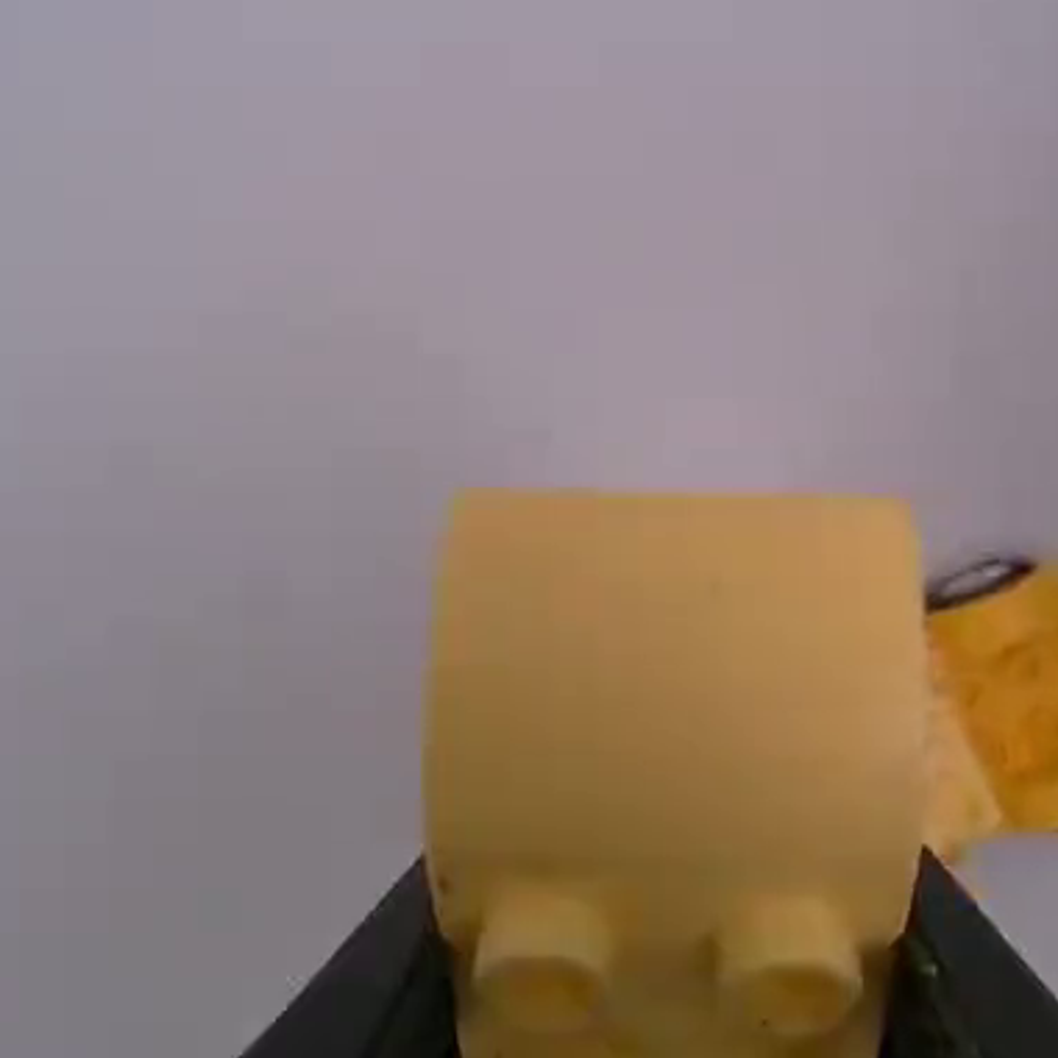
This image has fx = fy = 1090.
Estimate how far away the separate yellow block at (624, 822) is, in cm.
7.2
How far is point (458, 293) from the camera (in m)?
0.269
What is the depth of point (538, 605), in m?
0.069
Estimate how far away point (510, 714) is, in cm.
6.9
